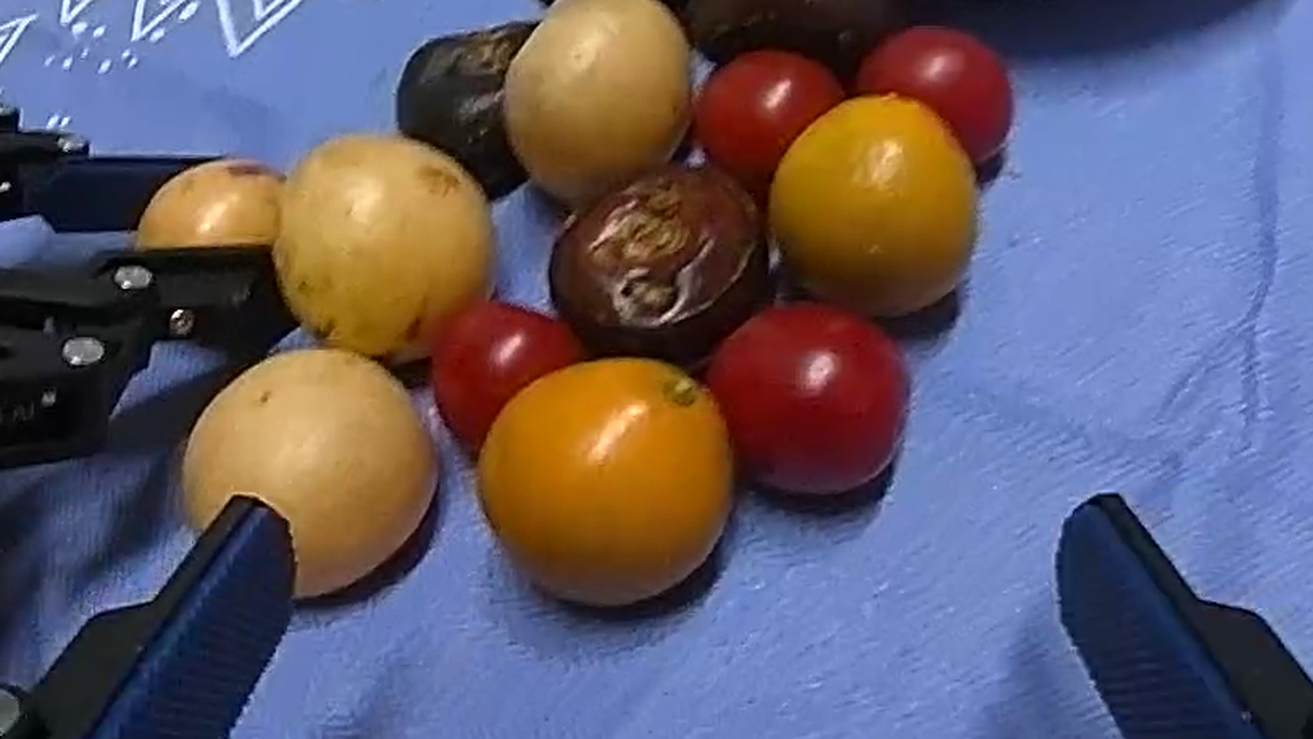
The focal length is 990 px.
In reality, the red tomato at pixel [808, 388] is 1.1 inches wide.
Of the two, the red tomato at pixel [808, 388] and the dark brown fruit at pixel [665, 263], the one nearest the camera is the red tomato.
